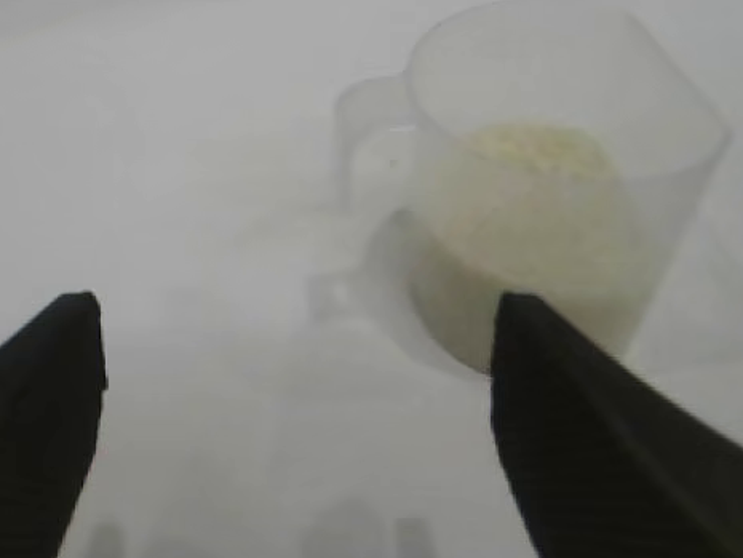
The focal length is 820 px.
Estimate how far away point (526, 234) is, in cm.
18.4
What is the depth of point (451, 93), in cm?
22.2
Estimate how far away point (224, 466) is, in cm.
20.4
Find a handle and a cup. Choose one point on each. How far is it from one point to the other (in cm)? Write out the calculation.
Handle: at (374, 106), depth: about 31.2 cm
Cup: at (566, 146), depth: about 23.1 cm
Offset in the image plane: about 4.9 cm
Depth offset = 31.2 - 23.1 = 8.1 cm
Distance = sqrt(offset in the image plane^2 + depth offset^2) = sqrt(4.9^2 + 8.1^2) = 9.5 cm
